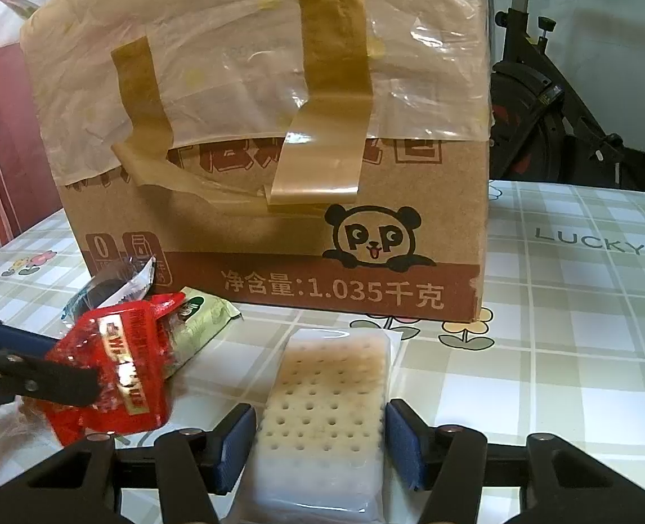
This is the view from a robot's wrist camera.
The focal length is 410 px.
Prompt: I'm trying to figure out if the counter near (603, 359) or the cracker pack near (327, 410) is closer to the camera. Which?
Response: cracker pack

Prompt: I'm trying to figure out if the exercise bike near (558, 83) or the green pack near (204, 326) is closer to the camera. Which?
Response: green pack

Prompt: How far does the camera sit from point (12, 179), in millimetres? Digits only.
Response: 531

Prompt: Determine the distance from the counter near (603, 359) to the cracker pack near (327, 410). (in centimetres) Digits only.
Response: 13.7

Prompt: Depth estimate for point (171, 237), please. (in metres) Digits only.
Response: 0.243

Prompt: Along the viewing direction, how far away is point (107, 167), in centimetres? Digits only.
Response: 22.9

